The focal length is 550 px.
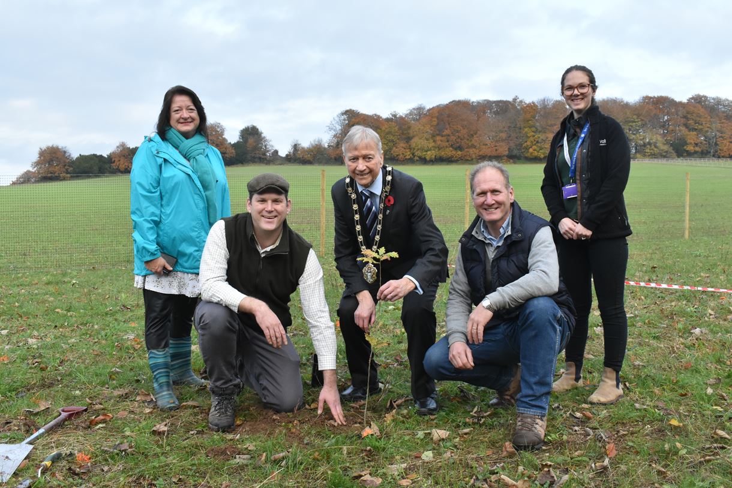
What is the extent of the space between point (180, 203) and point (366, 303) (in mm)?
1497

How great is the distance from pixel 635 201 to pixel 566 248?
2389 cm

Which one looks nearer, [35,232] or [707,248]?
[707,248]

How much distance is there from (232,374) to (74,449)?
0.99 meters

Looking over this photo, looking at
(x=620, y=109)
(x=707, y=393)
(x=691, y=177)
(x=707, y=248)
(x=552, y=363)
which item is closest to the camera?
(x=552, y=363)

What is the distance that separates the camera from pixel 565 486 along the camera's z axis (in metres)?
2.82

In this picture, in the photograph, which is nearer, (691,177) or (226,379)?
(226,379)

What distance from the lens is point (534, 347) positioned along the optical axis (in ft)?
10.8

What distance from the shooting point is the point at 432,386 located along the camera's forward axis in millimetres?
3836

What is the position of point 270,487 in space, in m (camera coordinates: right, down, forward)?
(-0.49, 1.27, 2.87)

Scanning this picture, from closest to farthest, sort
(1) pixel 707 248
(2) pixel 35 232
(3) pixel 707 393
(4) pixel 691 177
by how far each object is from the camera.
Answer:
(3) pixel 707 393, (1) pixel 707 248, (2) pixel 35 232, (4) pixel 691 177

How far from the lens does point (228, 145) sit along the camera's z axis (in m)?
31.5

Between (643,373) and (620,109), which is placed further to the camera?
(620,109)

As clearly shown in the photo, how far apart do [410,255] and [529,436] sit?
1492 millimetres

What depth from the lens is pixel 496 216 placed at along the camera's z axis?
349 cm

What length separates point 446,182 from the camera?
25359 millimetres

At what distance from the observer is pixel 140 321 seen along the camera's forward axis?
6.38m

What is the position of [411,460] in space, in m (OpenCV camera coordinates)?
(0.26, 1.23, 3.14)

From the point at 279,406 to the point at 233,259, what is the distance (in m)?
1.04

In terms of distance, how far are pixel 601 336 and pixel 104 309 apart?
5852 millimetres

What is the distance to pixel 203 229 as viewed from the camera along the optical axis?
405 centimetres

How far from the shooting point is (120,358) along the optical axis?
502 centimetres

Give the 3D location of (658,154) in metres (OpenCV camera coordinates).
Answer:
(27.30, -8.37, 51.53)
